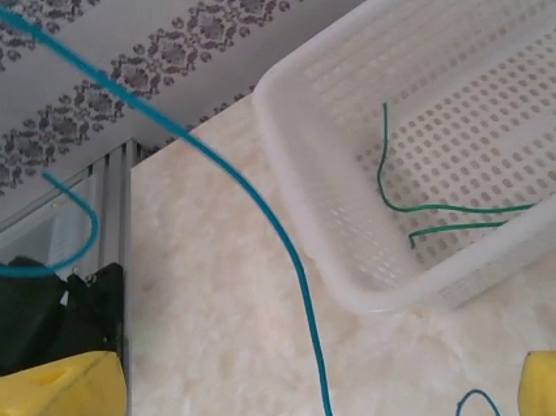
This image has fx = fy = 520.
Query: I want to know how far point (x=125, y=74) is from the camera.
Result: 65.6 centimetres
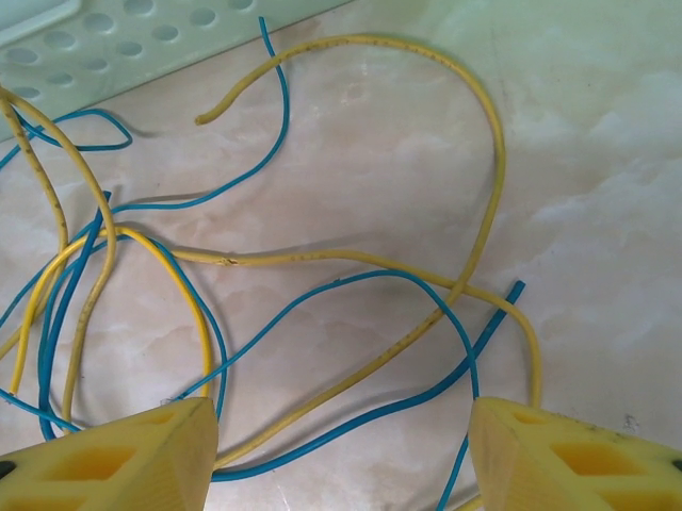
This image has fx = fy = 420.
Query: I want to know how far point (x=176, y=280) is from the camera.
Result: 15.9 centimetres
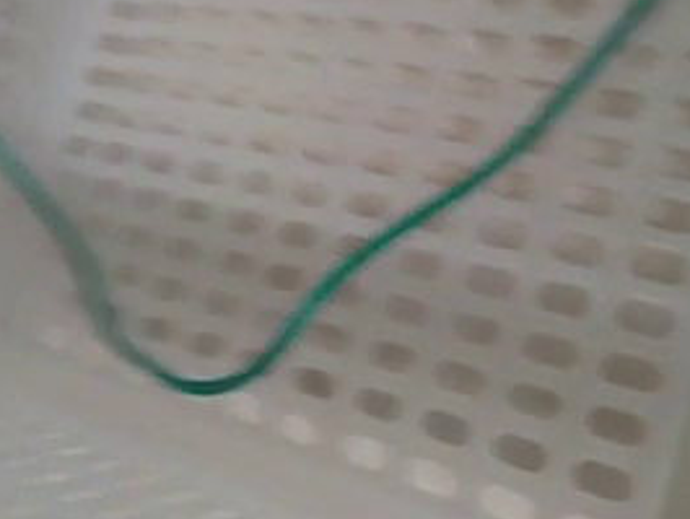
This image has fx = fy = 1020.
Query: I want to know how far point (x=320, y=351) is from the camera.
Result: 22.8 centimetres
